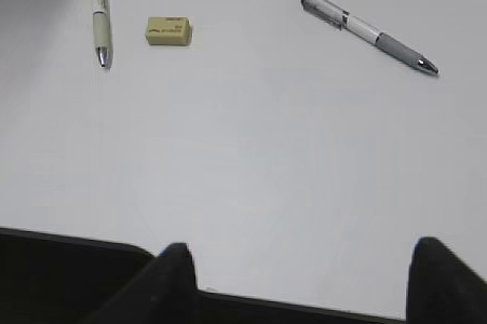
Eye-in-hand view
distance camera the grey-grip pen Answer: 41.9cm.
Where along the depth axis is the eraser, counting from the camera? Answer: 42.9cm.
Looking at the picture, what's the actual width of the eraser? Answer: 2.3cm.
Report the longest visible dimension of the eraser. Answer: 3.6cm.
